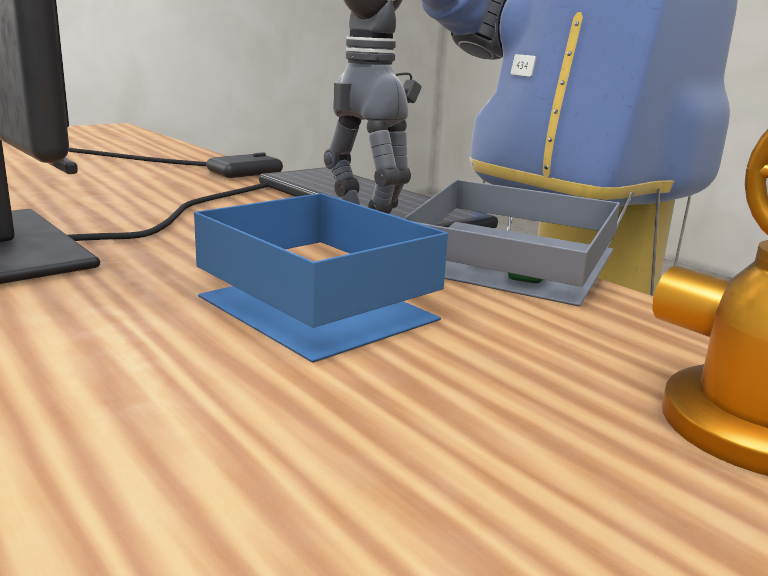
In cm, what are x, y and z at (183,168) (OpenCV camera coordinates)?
(-42.7, -25.4, 152.9)

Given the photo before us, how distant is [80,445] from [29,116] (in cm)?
30.4

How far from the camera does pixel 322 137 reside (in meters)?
4.15

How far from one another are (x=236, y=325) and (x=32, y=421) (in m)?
0.24

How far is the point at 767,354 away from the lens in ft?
1.78

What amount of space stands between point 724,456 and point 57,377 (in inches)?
22.08

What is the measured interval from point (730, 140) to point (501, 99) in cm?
222.8

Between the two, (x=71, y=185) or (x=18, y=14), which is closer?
(x=18, y=14)

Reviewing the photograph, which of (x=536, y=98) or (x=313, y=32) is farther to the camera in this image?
(x=313, y=32)

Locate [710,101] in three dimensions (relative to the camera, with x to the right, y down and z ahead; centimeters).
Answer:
(66.1, -37.8, 145.4)

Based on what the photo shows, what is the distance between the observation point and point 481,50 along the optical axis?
1586 millimetres

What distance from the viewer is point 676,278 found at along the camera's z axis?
2.067 ft

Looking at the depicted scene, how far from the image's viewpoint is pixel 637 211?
157.6cm

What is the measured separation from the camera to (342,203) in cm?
88.3

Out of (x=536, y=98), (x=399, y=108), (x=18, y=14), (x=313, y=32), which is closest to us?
(x=18, y=14)

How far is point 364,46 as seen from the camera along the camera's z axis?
2.756ft

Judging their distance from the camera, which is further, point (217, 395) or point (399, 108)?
point (399, 108)

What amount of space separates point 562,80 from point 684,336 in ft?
2.46

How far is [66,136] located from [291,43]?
3399 millimetres

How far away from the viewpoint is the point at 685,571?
17.32 inches

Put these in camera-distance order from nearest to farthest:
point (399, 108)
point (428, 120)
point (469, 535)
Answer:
point (469, 535), point (399, 108), point (428, 120)

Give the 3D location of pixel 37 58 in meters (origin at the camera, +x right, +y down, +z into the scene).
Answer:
(-0.301, -0.200, 0.624)

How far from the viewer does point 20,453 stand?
525mm
